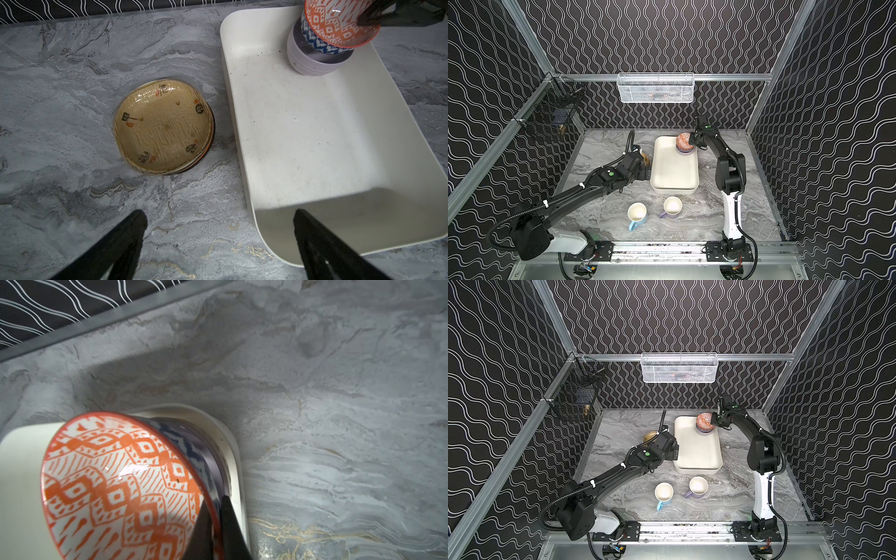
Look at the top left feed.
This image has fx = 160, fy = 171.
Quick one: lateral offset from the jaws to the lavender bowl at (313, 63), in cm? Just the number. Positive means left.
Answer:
-16.0
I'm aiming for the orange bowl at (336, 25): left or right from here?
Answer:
right
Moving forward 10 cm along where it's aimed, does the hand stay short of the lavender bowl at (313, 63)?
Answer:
Yes
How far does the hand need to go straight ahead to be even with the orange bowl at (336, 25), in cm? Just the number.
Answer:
24.5
